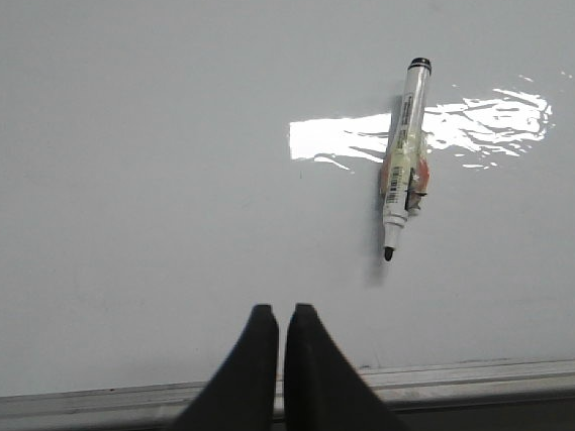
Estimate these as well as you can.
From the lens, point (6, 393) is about 0.272m away.
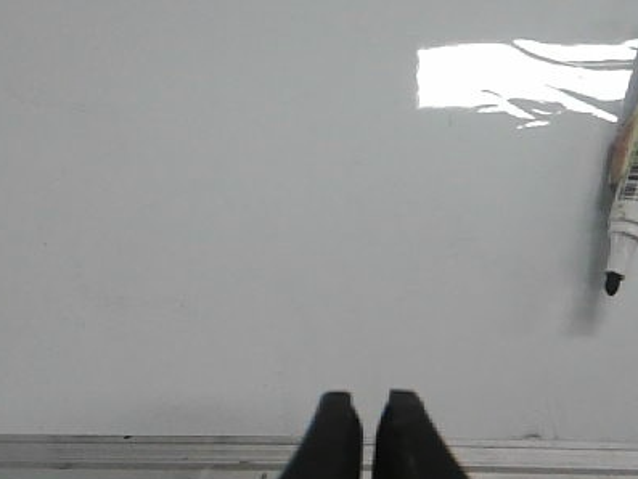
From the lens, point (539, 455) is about 0.276m away.
